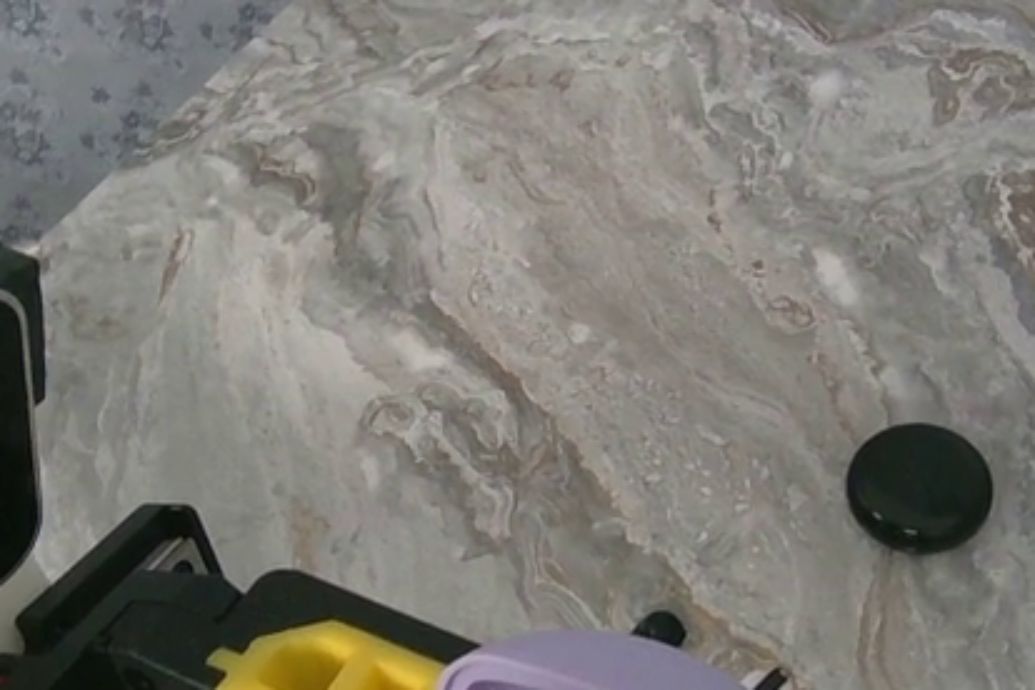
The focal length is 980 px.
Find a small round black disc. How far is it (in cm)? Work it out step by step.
Position in the image: (921, 491)
Endpoints: (918, 423), (918, 551)
Span in the image = 551 − 423 = 128 px
Physical span ≈ 4.7 cm
Distance = focal length × physical span / span in the image = 980 × 4.7 / 128 = 36.0 cm
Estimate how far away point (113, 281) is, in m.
0.59
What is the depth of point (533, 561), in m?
0.41
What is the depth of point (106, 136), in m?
0.69
